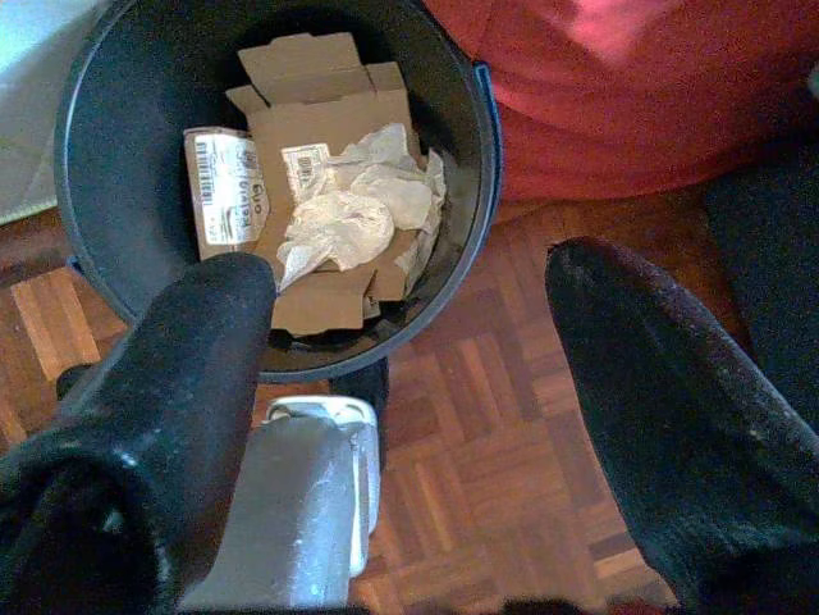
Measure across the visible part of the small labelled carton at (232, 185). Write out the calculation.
Actual size ≈ 6.6 cm
Edge pixels: (192, 192), (263, 181)
Size in pixels = √((263 - 192)² + (192 - 181)²) = 72 px
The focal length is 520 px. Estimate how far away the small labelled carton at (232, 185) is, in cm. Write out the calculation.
Distance from the camera = focal length × actual size / size in pixels = 520 × 6.6 / 72 = 47.7 cm
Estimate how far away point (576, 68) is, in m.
0.308
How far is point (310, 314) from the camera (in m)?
0.474
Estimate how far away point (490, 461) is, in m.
0.637
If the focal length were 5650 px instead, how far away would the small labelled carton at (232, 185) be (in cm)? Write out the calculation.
Distance from the camera = focal length × actual size / size in pixels = 5650 × 6.6 / 72 = 517.9 cm
